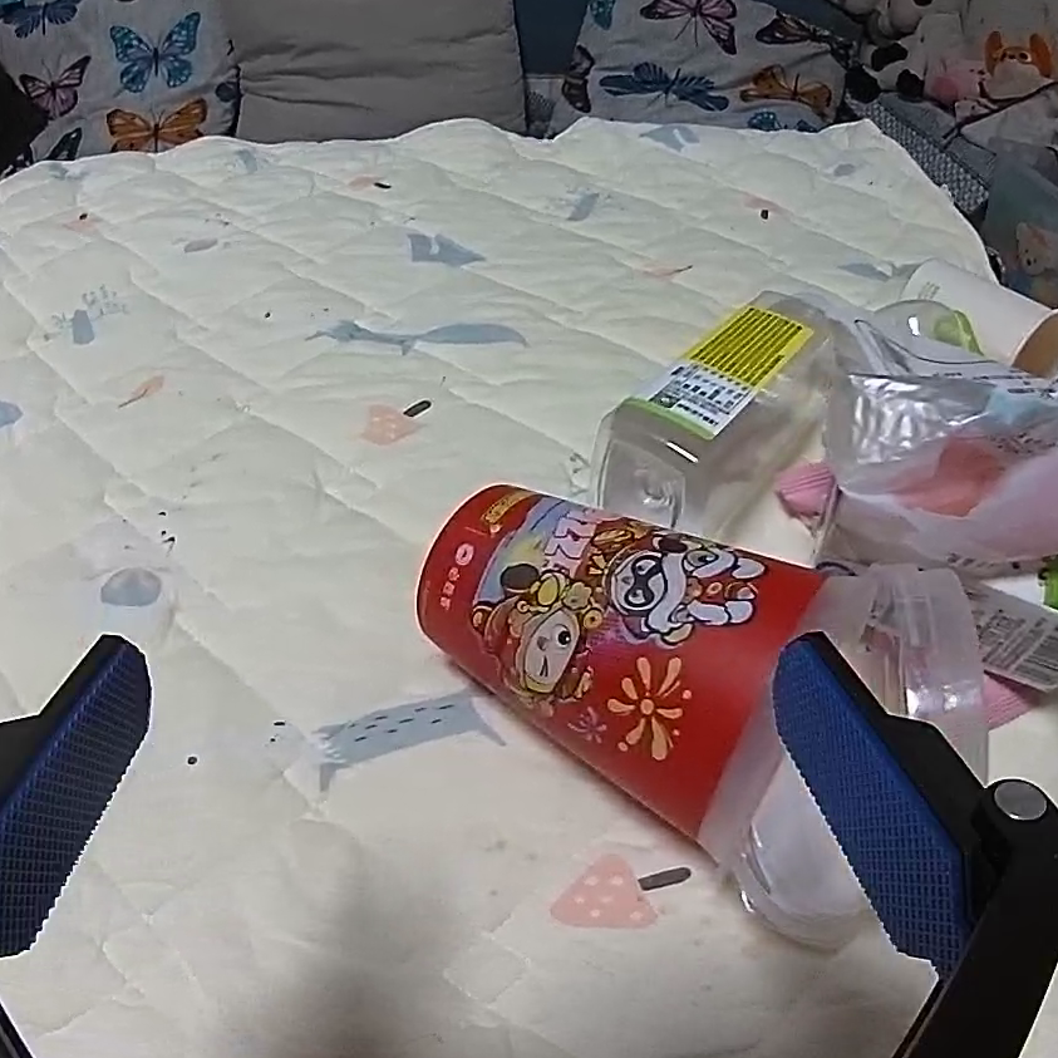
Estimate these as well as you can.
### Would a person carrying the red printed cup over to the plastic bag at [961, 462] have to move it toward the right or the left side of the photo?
Right.

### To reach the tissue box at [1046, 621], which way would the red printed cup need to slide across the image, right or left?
Right.

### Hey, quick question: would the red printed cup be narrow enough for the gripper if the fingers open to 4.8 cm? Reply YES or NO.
NO.

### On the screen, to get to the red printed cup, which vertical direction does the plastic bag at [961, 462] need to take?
Down.

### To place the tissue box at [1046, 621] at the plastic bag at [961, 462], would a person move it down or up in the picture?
Up.

